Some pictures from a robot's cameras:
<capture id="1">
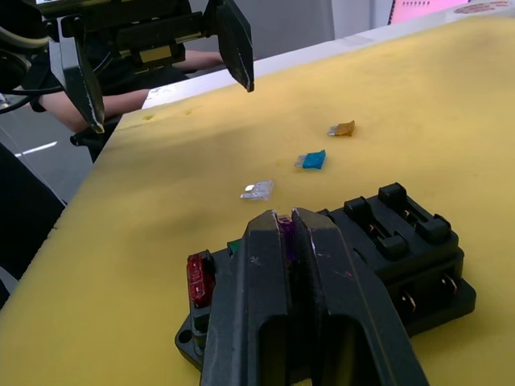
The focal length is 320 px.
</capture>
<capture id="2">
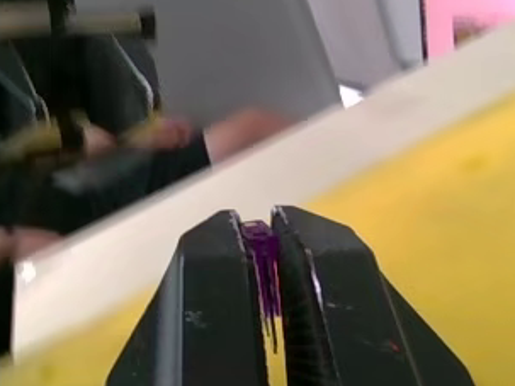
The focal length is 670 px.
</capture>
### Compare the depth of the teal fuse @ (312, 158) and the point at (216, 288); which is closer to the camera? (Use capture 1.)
the point at (216, 288)

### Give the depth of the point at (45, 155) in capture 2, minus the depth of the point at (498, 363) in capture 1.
5.1 inches

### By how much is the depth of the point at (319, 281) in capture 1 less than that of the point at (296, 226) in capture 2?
1.0 inches

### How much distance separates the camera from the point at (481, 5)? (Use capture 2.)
42.1 inches

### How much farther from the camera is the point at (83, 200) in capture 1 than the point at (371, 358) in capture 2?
7.1 inches

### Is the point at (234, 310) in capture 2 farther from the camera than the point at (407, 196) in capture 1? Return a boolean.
false

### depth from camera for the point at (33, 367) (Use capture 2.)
17.3 inches

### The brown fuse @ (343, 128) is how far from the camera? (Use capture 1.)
9.5 inches

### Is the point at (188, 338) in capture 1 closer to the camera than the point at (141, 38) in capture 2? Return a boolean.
true

